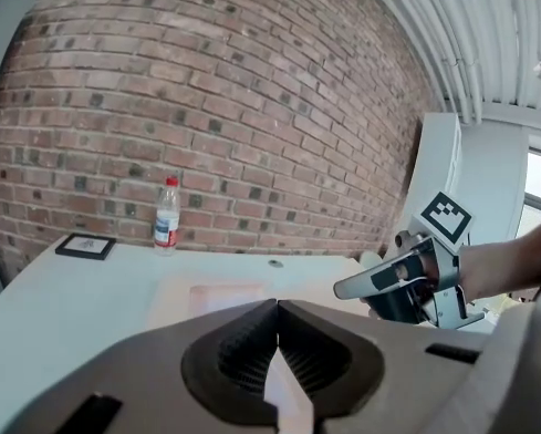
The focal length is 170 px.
1. Distance from camera: which is greater, pixel 405,92 or pixel 226,121? Tell me briefly.
I think pixel 405,92.
2. Distance from camera: which is greater, pixel 214,75 or pixel 158,305? Tell me briefly.
I think pixel 214,75.
3. Distance from camera: which is greater, pixel 203,185 or pixel 330,259? Tell me briefly.
I think pixel 330,259.
4. Along the viewing direction, how far away is pixel 148,181? Answer in centimeters. Tell me briefly.
About 42cm from the camera.
